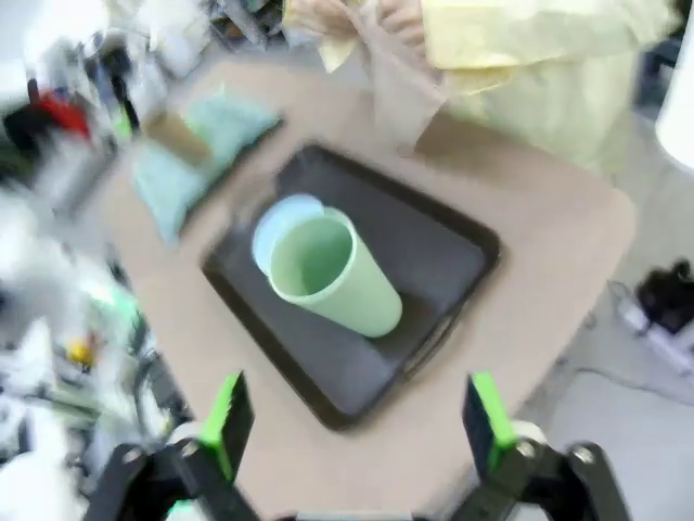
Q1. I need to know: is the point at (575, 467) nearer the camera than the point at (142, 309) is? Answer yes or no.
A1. Yes

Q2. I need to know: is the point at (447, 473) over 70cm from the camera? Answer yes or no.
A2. No

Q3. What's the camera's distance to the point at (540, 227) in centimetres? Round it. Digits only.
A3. 41

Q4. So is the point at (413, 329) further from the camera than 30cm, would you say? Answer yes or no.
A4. Yes

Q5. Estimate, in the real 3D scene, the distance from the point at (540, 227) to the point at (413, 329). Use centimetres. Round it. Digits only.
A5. 19

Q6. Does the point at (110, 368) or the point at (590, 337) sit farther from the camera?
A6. point at (590, 337)

